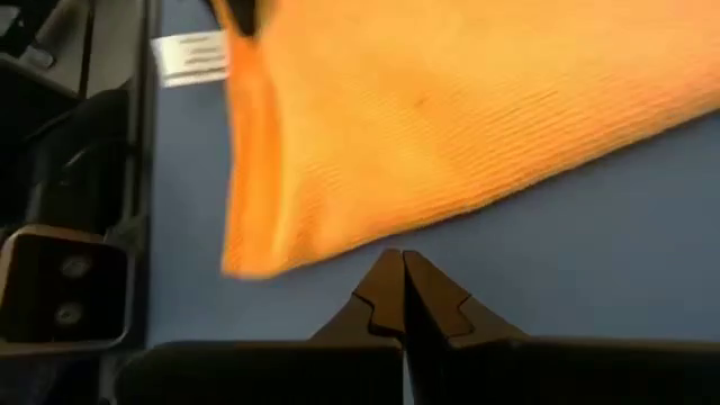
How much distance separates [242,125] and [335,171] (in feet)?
0.185

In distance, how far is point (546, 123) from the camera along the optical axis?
0.117 metres

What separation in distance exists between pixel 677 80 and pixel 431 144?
0.242 feet

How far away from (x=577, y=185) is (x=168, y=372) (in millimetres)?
124

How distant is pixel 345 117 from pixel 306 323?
83 millimetres

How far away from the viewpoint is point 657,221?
0.349 ft

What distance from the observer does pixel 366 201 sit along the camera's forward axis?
0.134 meters

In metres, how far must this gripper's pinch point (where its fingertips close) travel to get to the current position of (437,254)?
0.025

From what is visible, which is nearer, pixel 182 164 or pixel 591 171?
pixel 591 171

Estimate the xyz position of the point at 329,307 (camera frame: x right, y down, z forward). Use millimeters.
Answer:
(-11, 39, 135)

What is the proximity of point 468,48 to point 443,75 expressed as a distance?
0.046 ft

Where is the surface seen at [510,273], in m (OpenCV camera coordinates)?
(0.048, 0.022, 0.117)

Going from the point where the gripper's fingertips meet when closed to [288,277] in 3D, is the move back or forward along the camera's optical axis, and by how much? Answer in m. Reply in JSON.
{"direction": "forward", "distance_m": 0.037}

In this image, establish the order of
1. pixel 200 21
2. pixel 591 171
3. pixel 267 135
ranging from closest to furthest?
pixel 591 171
pixel 267 135
pixel 200 21

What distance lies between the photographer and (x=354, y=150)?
0.143 metres

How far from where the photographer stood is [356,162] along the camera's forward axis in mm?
141

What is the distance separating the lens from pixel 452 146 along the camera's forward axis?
0.423 ft

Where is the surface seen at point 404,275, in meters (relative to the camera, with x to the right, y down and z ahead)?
(0.010, 0.017, 0.086)

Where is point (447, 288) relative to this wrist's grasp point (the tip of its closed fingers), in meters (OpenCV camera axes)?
(0.008, -0.001, -0.032)

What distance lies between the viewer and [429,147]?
5.22 inches

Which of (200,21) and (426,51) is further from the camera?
(200,21)

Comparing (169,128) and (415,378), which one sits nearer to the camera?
(415,378)

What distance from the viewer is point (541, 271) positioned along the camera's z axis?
113 mm

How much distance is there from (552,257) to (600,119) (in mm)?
45

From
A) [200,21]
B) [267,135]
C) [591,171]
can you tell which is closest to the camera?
[591,171]

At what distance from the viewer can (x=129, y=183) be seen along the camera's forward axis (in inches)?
7.47

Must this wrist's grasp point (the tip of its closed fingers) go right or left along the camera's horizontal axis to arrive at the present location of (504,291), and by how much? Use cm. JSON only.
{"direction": "right", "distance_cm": 3.6}
